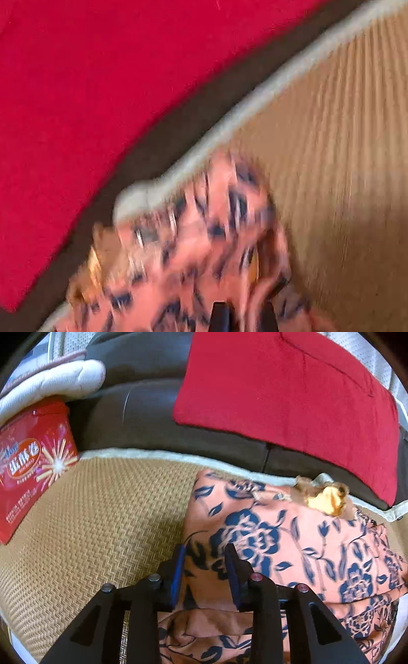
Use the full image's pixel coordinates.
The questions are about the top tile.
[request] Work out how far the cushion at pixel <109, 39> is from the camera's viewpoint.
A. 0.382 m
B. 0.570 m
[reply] A. 0.382 m
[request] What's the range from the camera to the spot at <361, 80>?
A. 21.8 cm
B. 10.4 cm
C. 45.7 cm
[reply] A. 21.8 cm
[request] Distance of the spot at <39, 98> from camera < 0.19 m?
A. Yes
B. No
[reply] B. No
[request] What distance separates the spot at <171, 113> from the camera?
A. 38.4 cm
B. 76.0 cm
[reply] A. 38.4 cm
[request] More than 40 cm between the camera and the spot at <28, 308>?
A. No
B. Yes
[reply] B. Yes
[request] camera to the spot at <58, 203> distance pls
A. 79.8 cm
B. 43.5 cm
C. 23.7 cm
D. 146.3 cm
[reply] B. 43.5 cm
